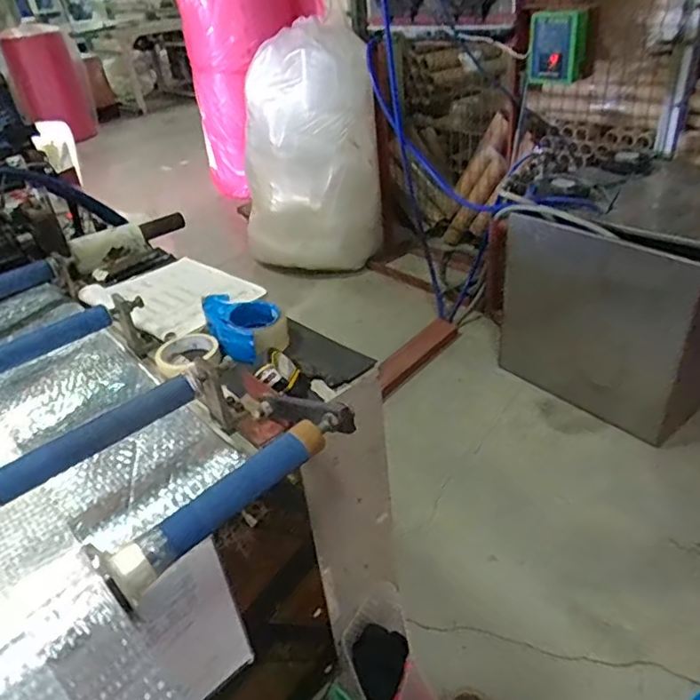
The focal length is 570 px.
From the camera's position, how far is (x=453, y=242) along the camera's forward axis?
2805mm

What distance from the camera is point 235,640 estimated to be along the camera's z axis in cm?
78.3

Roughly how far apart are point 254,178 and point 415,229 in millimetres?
809

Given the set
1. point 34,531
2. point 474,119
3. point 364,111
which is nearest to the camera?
point 34,531

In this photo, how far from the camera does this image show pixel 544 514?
1478 mm

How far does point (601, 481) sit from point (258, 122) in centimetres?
207.9

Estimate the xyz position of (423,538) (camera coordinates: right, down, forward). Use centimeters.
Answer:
(17.9, 46.0, 138.1)

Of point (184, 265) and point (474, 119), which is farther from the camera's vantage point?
point (474, 119)

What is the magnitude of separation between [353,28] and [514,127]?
91.4cm

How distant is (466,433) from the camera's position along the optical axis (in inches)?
69.22

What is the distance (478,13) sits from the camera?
1.814m

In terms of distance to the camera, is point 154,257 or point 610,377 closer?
point 154,257

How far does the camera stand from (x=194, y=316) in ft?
3.155

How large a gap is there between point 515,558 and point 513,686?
29.3 centimetres

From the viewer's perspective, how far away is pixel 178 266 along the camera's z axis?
45.35 inches

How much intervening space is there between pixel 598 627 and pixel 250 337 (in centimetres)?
100.6

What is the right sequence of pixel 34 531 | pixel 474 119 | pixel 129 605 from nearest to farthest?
pixel 129 605
pixel 34 531
pixel 474 119

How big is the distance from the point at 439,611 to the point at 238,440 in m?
0.801

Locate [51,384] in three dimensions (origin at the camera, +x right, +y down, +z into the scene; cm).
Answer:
(-45.0, 5.2, 85.5)

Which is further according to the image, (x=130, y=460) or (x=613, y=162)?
(x=613, y=162)

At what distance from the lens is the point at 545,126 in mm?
2229

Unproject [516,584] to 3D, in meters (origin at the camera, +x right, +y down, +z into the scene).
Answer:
(0.390, 0.550, 1.326)

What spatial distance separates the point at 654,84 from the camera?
1.835 metres
